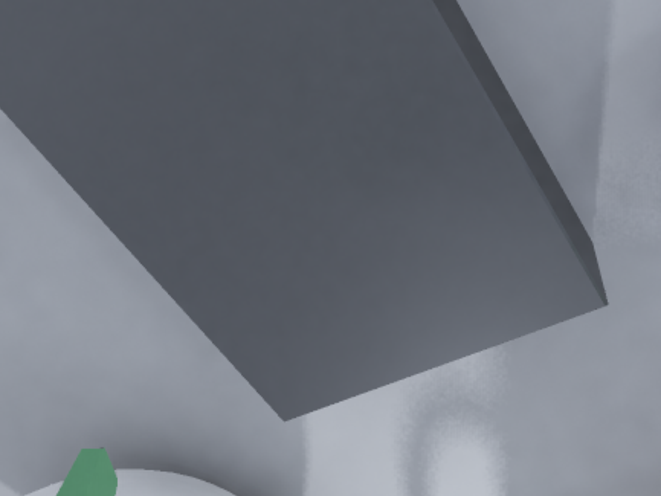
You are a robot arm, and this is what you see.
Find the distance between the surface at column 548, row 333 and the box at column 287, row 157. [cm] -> 12.1 centimeters.
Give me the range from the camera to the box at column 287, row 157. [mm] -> 184 millimeters.
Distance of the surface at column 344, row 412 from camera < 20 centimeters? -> Nope.
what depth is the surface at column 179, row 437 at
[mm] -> 313 millimeters.
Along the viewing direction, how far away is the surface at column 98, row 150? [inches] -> 7.6 inches.
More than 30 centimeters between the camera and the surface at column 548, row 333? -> Nope.
